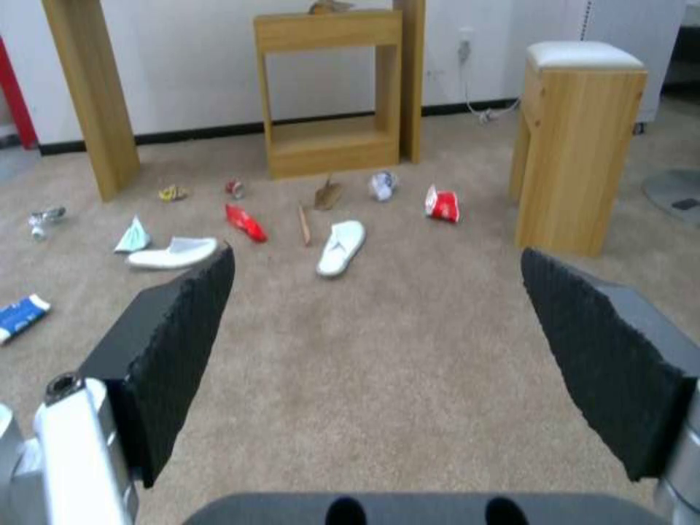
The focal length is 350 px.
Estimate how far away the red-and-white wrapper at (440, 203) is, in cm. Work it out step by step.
Actual span ≈ 11.6 cm
Edges: (426, 199), (459, 209)
Span in the image = √((459 − 426)² + (209 − 199)²) = 34 px
Depth = focal length × actual span ÷ span in the image = 350 × 11.6 ÷ 34 = 119.4 cm
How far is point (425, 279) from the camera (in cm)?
97.3
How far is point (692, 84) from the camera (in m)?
2.33
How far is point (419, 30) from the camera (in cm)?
139.6
